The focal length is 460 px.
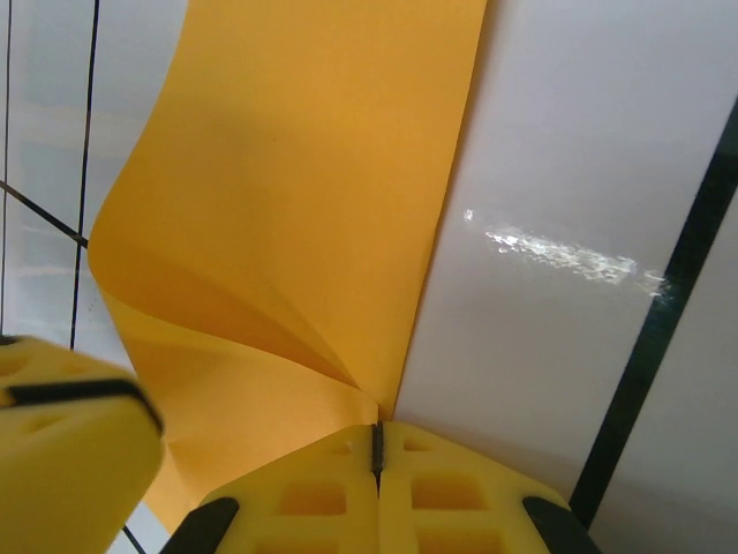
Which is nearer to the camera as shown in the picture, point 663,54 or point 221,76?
point 663,54

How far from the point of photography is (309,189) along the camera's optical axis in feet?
0.34

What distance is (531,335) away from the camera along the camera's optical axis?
0.08 meters

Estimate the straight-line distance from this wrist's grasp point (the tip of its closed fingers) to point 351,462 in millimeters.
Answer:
21

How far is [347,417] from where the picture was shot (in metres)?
0.10

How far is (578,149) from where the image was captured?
7.0 centimetres

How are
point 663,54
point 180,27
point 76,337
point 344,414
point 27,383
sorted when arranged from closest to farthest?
point 663,54 → point 27,383 → point 344,414 → point 180,27 → point 76,337

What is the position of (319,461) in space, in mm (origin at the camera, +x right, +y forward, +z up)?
(-8, 74, -29)

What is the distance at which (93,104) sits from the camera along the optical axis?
172mm

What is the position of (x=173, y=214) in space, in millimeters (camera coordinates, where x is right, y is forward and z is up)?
(-60, 139, 21)

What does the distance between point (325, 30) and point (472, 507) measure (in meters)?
0.10

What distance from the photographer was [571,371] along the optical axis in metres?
0.07

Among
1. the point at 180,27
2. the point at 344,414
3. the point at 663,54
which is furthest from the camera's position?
the point at 180,27

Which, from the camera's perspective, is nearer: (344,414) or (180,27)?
(344,414)

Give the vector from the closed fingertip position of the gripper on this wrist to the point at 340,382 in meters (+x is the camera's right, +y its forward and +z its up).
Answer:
(-0.008, 0.010, 0.012)

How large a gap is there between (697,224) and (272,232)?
8.5cm

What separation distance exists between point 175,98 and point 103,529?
114 millimetres

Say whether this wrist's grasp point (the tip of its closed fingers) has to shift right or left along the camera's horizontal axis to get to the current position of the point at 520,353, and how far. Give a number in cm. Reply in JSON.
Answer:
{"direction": "right", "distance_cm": 2.4}

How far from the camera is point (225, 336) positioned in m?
0.13

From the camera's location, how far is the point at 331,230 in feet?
0.33

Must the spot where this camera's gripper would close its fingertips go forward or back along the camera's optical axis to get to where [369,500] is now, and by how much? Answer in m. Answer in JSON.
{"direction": "back", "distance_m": 0.031}

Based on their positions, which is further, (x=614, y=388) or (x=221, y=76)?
(x=221, y=76)

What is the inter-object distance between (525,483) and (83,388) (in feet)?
0.26

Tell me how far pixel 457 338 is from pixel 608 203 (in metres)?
0.03

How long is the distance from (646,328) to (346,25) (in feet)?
0.26

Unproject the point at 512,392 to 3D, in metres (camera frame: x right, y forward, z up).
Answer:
(0.025, 0.079, -0.019)

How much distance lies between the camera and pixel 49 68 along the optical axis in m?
0.20
